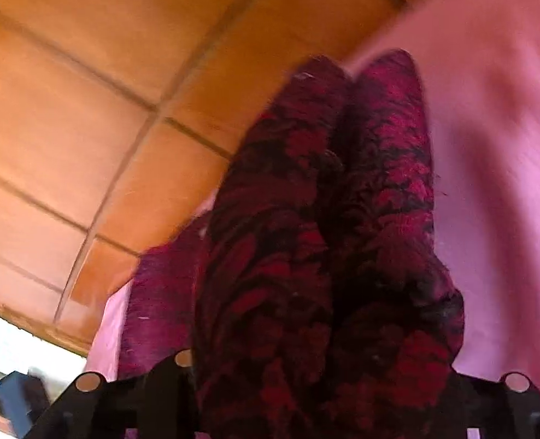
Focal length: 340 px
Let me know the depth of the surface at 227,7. It's roughly 40.5 cm from the lens.
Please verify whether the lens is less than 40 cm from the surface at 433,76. Yes.
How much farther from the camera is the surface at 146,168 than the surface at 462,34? My estimate is 36.8 cm.
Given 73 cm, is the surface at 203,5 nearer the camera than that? Yes.
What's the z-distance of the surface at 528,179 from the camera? Depth: 12.6 cm.
